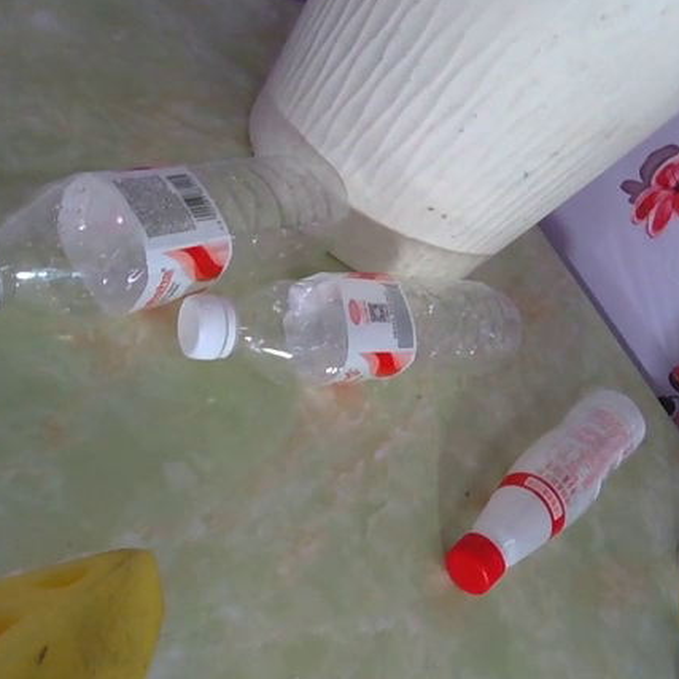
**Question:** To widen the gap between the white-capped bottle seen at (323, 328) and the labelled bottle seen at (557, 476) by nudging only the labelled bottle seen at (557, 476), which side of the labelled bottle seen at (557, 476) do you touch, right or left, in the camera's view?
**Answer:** left

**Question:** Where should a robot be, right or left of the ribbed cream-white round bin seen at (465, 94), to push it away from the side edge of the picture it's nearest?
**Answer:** right

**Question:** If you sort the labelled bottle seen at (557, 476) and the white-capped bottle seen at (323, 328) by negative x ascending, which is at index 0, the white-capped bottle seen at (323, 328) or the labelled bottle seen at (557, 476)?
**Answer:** the labelled bottle

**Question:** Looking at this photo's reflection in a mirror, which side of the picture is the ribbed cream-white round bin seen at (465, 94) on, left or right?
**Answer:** left

